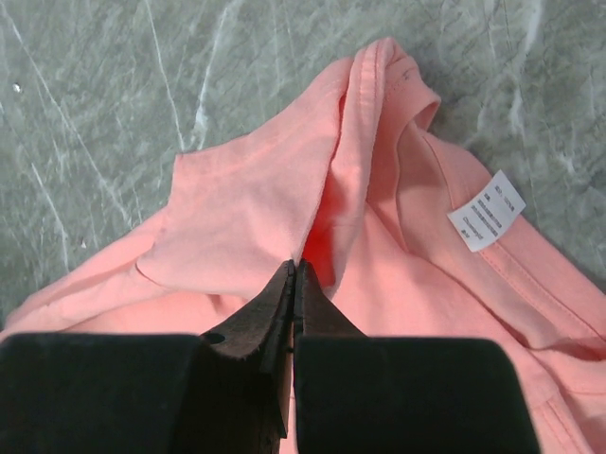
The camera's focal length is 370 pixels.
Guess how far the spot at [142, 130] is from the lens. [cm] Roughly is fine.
33 cm
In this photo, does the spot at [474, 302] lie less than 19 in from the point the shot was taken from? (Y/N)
Y
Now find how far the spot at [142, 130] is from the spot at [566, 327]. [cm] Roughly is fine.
34 cm
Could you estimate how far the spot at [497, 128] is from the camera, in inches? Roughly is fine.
7 in
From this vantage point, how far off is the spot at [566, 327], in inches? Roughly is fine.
7 in
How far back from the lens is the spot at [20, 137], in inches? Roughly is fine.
17 in
